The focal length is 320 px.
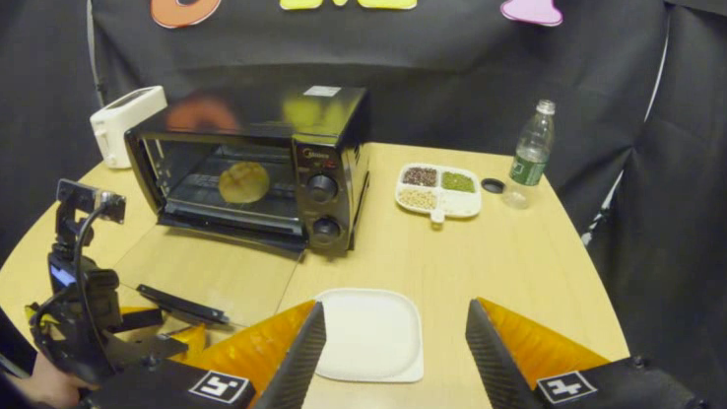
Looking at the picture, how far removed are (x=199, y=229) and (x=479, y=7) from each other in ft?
2.664

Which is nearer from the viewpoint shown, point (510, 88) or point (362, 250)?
point (362, 250)

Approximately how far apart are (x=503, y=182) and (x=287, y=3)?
28.99 inches

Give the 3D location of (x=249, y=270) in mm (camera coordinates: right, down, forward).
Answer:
(-165, 109, 426)

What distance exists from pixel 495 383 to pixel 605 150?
976 mm

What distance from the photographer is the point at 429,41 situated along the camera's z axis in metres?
0.671

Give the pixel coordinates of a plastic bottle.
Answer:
(532, 142)

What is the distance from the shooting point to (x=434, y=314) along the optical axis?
36.3cm

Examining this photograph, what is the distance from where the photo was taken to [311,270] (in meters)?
0.430

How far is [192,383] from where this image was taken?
0.068 m

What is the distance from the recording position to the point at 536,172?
1.574ft

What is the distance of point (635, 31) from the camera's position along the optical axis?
0.494m

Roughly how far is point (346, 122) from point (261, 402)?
0.355m

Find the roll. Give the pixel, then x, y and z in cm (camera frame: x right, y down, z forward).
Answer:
(242,182), at (-19.1, -3.6, 47.1)

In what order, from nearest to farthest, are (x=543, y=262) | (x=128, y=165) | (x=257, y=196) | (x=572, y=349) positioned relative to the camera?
(x=572, y=349), (x=543, y=262), (x=257, y=196), (x=128, y=165)

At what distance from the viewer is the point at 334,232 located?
423mm

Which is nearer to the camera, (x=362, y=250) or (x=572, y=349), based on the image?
(x=572, y=349)

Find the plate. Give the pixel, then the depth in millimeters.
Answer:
(369, 335), 344 millimeters

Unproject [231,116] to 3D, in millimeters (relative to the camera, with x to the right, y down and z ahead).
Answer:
(-187, -134, 396)

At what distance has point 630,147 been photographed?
2.327 ft
